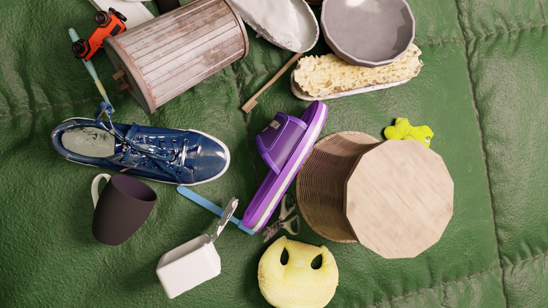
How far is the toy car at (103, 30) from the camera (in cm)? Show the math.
Opposite edges: (75, 57), (125, 16)
Real size parallel to the image plane ~ 10.5 cm
Apparent size = sqrt((125 - 75)**2 + (57 - 16)**2) = 65 px
Focal length ~ 390 px
Depth = focal length * real size / apparent size = 390 * 10.5 / 65 = 63.0 cm
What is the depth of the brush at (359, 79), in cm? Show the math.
Opposite edges: (290, 80), (423, 65)
Real size parallel to the image plane ~ 25.8 cm
Apparent size = sqrt((423 - 290)**2 + (80 - 65)**2) = 134 px
Depth = focal length * real size / apparent size = 390 * 25.8 / 134 = 75.1 cm
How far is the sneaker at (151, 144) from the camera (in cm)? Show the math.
Opposite edges: (55, 127), (228, 166)
Real size parallel to the image plane ~ 29.2 cm
Apparent size = sqrt((228 - 55)**2 + (166 - 127)**2) = 177 px
Depth = focal length * real size / apparent size = 390 * 29.2 / 177 = 64.3 cm
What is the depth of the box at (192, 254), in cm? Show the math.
Opposite edges: (156, 272), (237, 204)
Real size parallel to the image plane ~ 18.2 cm
Apparent size = sqrt((237 - 156)**2 + (272 - 204)**2) = 106 px
Depth = focal length * real size / apparent size = 390 * 18.2 / 106 = 67.0 cm
